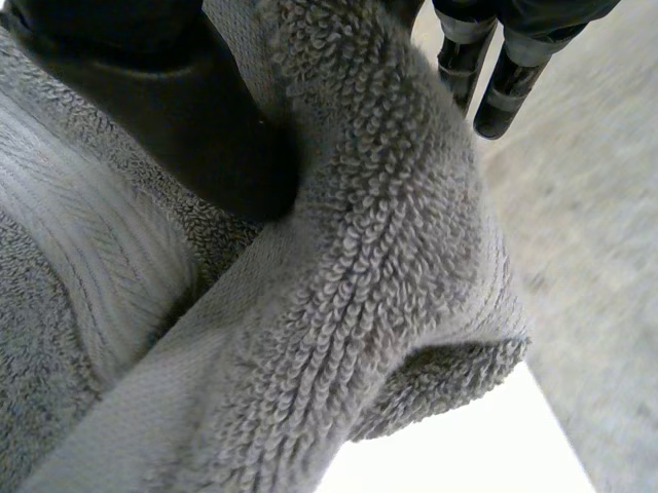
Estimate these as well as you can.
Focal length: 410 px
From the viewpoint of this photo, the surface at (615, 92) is 53.7 cm away.
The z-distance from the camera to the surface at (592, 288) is 55.6 cm.
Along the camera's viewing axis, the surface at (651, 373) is 52.0 cm out.
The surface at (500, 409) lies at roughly 50.4 cm from the camera.
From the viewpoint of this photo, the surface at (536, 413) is 55.5 cm away.
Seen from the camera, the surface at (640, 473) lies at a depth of 53.0 cm.
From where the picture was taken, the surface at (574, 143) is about 56.6 cm away.
